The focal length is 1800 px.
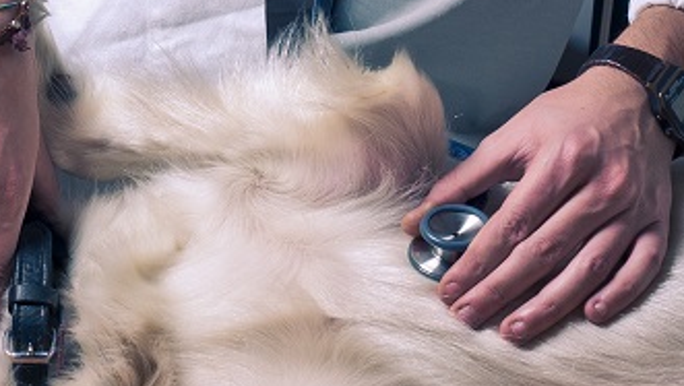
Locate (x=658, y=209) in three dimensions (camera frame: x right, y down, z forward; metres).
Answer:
(0.23, 0.01, 1.29)

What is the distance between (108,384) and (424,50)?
0.46 meters

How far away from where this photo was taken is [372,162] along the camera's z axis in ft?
4.36

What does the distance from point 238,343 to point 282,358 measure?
32 mm

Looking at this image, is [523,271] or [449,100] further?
[449,100]

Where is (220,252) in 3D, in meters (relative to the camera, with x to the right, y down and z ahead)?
(-0.09, 0.04, 1.30)

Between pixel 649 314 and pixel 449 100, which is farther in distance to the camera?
pixel 449 100

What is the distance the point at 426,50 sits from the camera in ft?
5.04

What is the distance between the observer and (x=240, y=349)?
4.10ft

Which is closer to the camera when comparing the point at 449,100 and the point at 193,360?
the point at 193,360

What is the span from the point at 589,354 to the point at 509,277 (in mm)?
77

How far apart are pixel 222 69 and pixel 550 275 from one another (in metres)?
0.32

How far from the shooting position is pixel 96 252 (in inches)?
50.5

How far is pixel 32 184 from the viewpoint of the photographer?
4.07ft

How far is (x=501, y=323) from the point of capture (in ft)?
4.11

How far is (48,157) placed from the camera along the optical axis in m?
1.31

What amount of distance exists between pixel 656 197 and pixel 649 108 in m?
0.07

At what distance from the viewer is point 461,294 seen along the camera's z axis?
125cm

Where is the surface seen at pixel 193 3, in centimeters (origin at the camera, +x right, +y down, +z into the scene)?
(-12, -15, 144)

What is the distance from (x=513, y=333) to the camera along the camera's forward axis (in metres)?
1.24

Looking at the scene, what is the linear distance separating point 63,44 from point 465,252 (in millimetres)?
398
